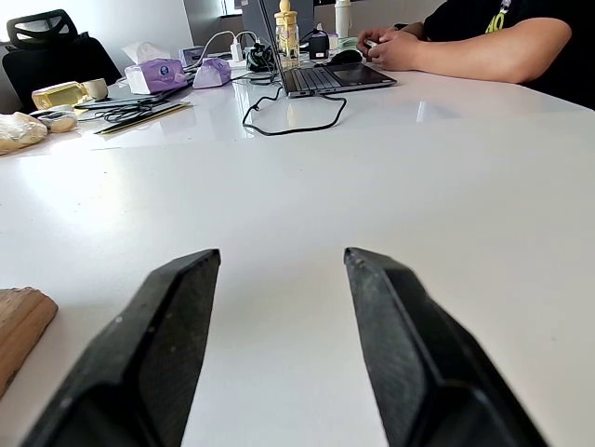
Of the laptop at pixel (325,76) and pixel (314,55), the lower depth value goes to the laptop at pixel (325,76).
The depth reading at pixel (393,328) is 6.4 cm.
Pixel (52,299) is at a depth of 20.0 cm.
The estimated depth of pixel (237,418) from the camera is 12.8 cm.
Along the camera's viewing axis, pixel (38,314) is 17.3 cm out.
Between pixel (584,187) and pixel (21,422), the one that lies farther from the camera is pixel (584,187).
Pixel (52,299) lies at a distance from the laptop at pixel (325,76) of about 73.0 cm.
